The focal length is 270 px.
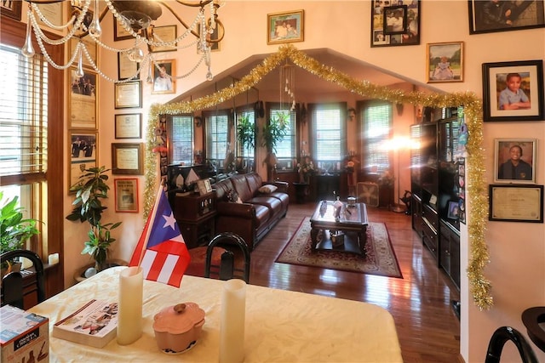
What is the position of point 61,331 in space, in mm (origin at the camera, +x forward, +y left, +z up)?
(1097, 846, -605)

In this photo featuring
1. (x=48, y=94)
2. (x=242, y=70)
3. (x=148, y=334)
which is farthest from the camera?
(x=242, y=70)

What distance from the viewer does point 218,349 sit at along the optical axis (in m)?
1.05

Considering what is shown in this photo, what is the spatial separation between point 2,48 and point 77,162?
1.04 metres

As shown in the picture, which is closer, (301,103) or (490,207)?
(490,207)

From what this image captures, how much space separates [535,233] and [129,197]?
3478 mm

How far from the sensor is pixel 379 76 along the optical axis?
5.90 m

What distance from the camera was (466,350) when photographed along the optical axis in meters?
2.01

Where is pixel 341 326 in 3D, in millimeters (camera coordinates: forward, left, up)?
(1201, -302, -640)

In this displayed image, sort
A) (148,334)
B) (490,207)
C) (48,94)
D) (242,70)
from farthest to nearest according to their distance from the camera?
(242,70) → (48,94) → (490,207) → (148,334)

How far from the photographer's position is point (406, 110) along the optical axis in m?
6.64

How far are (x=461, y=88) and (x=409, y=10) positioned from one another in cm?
73

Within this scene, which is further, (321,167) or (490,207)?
(321,167)

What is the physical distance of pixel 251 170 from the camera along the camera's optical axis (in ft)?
22.0

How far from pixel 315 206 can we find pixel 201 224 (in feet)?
13.7

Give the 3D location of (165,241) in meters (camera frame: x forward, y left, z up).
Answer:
(1.21, 0.47, -0.27)

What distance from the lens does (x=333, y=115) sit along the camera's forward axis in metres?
7.54

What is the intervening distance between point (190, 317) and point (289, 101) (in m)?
6.96

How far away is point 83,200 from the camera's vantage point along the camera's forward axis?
2.58 meters

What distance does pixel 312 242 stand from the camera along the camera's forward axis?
4094mm

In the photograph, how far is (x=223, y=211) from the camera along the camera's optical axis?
165 inches

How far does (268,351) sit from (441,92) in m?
2.11
